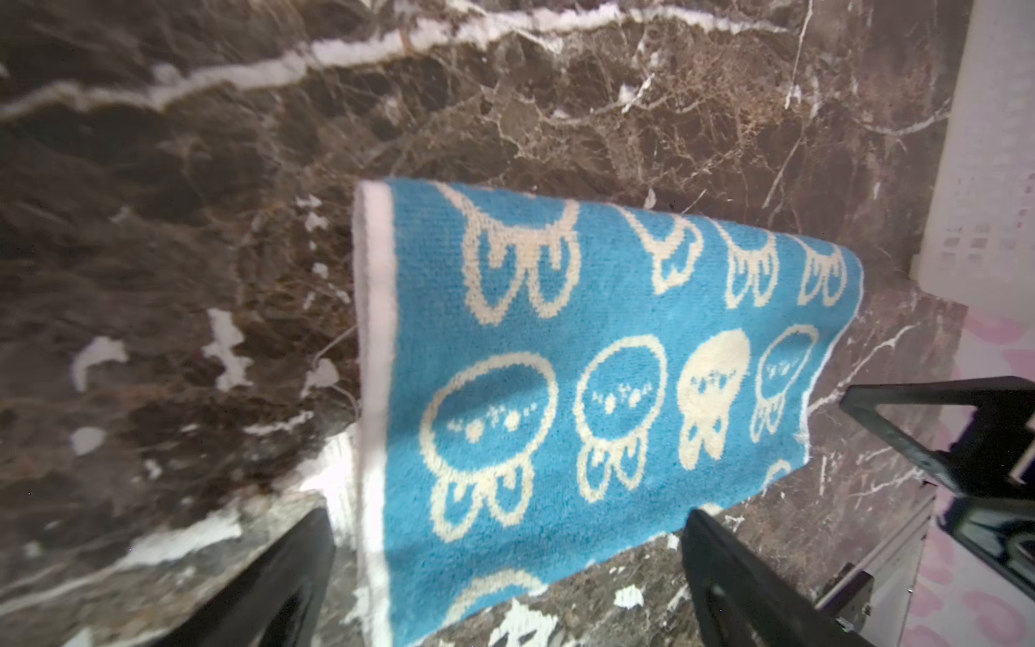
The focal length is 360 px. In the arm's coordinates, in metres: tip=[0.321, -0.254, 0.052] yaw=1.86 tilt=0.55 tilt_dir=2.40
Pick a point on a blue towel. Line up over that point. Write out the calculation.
Blue towel: pixel (594, 351)
Spot straight below the gripper: (460, 474)
Offset right in the image ≈ 0.051 m
Offset up in the image ≈ 0.034 m
Image right, in the arm's axes = (cos(yaw), sin(yaw)) = (cos(1.86), sin(1.86)) = (-0.285, 0.958)
Image up, in the arm's axes = (-sin(yaw), cos(yaw)) = (-0.958, -0.285)
Move = offset right × image right + offset up × image up = 0.051 × (-0.285, 0.958) + 0.034 × (-0.958, -0.285) = (-0.047, 0.039) m
Target = tip + move = (0.321, -0.254) + (-0.047, 0.039) = (0.274, -0.215) m
Distance to move = √((-0.047)² + 0.039²) = 0.061 m
Already lined up (within 0.02 m)? 0.061 ≥ 0.02, so no
